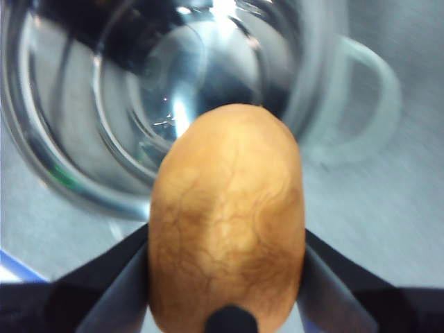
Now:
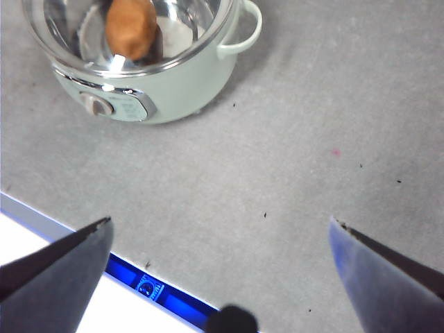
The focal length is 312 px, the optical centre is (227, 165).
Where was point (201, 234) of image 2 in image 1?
out of view
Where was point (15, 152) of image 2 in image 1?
[53, 232]
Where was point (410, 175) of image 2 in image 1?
out of view
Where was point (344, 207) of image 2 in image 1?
out of view
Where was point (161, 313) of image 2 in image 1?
out of view
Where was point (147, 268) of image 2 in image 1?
out of view
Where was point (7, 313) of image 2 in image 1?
on the gripper
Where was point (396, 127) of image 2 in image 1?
out of view
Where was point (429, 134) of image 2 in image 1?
out of view
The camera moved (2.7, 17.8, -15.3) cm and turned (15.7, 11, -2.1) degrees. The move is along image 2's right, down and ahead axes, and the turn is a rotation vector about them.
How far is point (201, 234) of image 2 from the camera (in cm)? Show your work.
Same point in image 1: out of view, so can't triangulate
Estimated depth ~ 40.9 cm
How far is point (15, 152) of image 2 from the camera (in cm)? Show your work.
Same point in image 1: (53, 232)
Lens distortion: small
Without the rotation = (53, 232) rotated by (-15.7, -11, 2.1) degrees = (-69, 339)
Parallax in y = 339 - 152 = 187 px
Pixels from centre = 339 - 165 = 174 px
Depth = (focal length * move down - pixels from centre * move ahead) / parallax = (312 * 17.8 - 174 * (-15.3)) / 187 = (5553.6 - (-2662.2)) / 187 = 8215.8 / 187 = 43.9 cm
